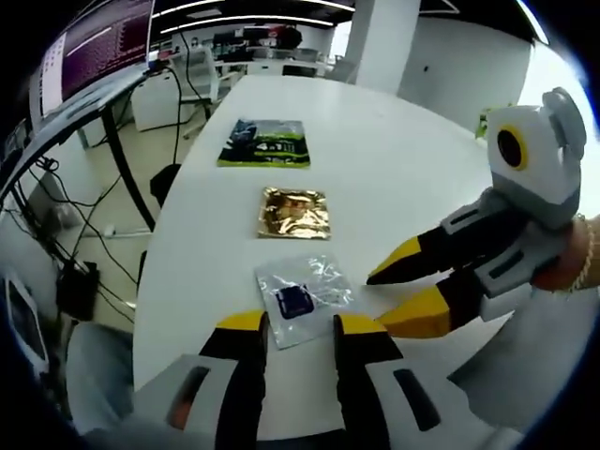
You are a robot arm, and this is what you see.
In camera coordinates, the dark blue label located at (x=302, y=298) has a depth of 13.5 centimeters.
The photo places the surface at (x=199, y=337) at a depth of 10.4 centimeters.
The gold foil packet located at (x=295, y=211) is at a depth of 18.7 centimeters.
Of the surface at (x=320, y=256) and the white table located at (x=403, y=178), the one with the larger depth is the white table located at (x=403, y=178).
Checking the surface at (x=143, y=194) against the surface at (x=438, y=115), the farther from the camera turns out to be the surface at (x=143, y=194).
